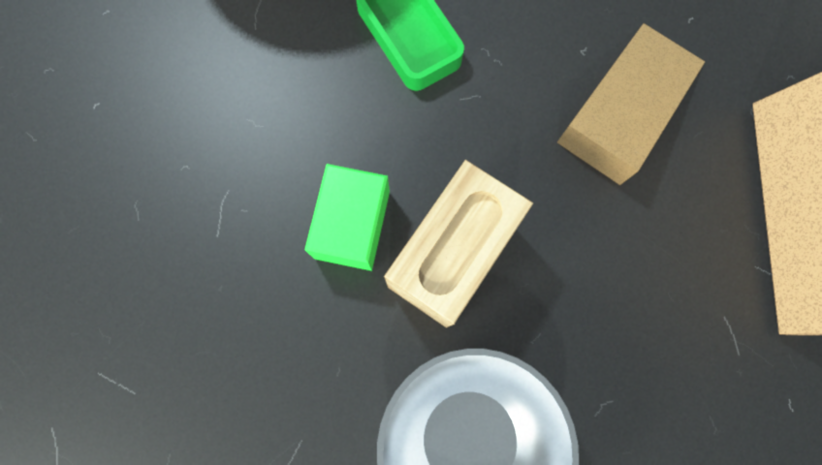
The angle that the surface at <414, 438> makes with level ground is 39°.
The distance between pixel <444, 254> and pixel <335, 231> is 6 centimetres.
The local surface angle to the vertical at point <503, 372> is 29°.
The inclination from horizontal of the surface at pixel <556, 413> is 75°.
